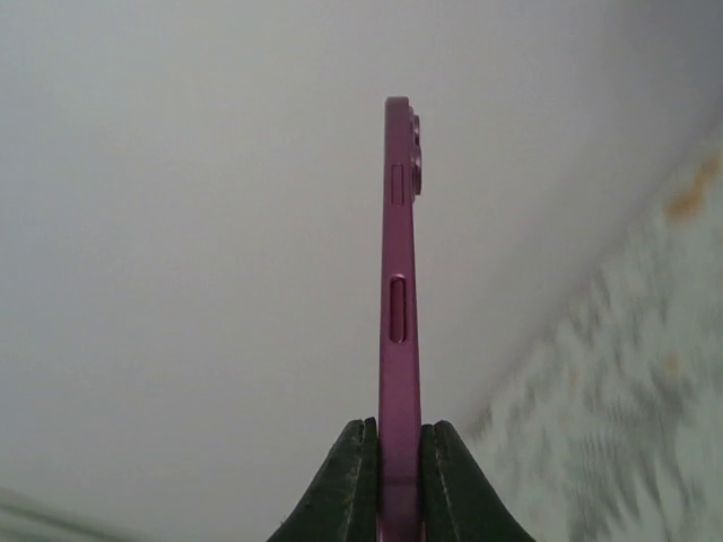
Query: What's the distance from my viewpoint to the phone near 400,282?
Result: 10.4 cm
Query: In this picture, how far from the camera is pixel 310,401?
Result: 52.6 cm
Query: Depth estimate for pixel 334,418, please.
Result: 53.7 cm
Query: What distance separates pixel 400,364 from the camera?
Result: 9.2 cm
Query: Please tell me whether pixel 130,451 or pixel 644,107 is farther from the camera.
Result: Pixel 130,451
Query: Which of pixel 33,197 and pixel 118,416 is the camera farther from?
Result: Pixel 118,416
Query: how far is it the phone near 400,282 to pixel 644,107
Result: 45.5 cm
